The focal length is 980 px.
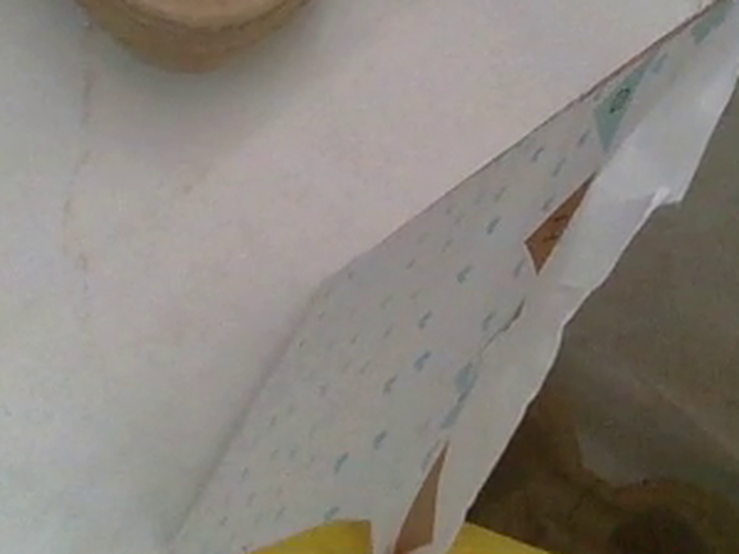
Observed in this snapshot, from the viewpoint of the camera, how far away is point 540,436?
1.016ft

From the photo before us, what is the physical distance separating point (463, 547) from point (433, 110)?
0.303 m

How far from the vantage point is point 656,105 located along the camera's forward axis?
9.2 centimetres

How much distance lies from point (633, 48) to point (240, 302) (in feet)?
0.637

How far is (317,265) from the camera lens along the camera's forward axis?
0.355 m

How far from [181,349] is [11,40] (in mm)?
126

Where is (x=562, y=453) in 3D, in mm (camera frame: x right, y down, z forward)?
(61, 55, 310)

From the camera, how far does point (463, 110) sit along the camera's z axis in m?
0.377

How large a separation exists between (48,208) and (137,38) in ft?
0.248

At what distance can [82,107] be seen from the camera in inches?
13.53

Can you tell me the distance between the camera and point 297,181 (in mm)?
358

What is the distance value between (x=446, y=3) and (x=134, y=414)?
19.6 centimetres

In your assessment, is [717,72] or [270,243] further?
[270,243]

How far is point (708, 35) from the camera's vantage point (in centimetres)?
9.4

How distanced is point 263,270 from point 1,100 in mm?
110

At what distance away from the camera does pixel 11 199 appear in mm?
334

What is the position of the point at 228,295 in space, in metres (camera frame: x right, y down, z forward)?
(-0.050, 0.006, 0.346)

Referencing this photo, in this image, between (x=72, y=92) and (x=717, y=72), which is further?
(x=72, y=92)

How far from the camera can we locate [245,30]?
0.291 meters

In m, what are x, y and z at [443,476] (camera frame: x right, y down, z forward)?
(0.006, 0.017, 0.084)
